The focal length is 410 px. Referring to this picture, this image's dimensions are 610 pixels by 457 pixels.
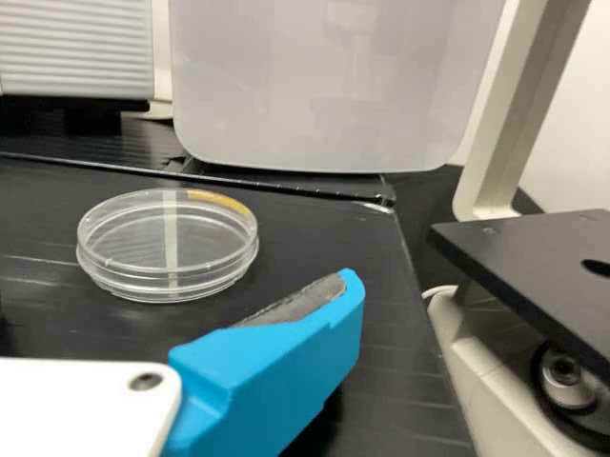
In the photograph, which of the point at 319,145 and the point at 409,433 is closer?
the point at 409,433

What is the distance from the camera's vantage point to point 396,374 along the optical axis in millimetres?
178

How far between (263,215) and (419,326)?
14.0 cm

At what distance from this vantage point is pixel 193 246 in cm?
24.2

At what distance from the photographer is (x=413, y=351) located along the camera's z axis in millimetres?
192

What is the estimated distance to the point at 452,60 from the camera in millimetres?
339

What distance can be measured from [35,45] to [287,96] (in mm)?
216

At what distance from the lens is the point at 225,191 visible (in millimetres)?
332

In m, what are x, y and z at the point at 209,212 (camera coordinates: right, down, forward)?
(-0.062, -0.009, 0.267)

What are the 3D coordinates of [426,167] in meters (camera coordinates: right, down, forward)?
(0.112, -0.056, 0.385)

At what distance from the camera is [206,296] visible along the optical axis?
0.209 meters

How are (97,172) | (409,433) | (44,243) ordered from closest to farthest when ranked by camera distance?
(409,433) < (44,243) < (97,172)

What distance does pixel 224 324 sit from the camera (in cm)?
19.3

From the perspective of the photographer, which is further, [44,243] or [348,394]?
[44,243]

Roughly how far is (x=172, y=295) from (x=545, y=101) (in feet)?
0.947

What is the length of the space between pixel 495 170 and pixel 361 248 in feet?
0.436

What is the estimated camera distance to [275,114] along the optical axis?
33.9 cm
